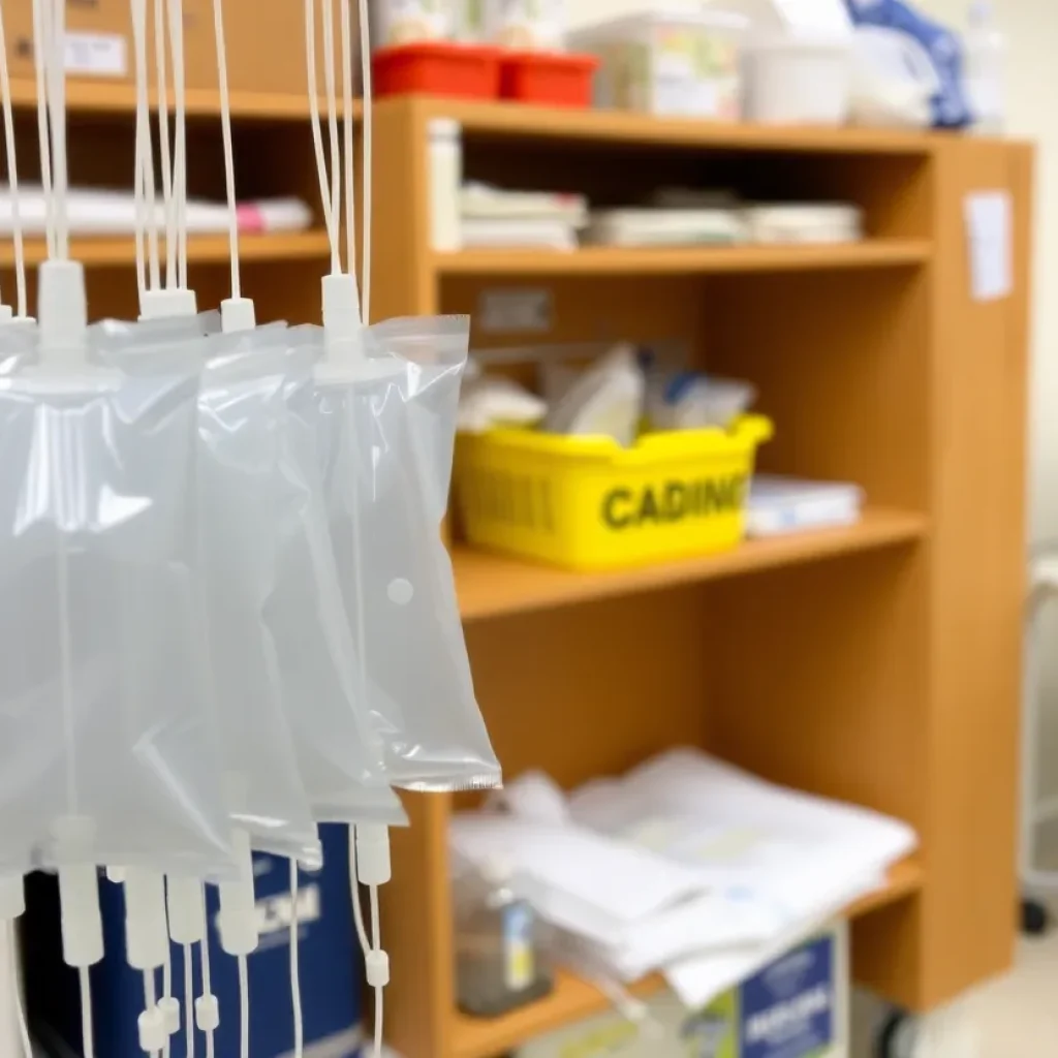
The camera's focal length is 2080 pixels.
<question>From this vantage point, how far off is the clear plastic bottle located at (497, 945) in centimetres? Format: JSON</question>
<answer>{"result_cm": 188}</answer>
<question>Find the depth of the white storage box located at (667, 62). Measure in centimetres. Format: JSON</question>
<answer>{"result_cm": 189}</answer>
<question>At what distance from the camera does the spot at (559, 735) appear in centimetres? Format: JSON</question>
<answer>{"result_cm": 225}</answer>
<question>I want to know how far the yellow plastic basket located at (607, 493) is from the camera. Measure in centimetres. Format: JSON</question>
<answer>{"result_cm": 186}</answer>
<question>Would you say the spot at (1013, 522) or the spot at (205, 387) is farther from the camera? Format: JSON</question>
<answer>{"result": "spot at (1013, 522)"}</answer>
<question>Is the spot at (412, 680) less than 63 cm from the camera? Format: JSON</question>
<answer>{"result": false}</answer>
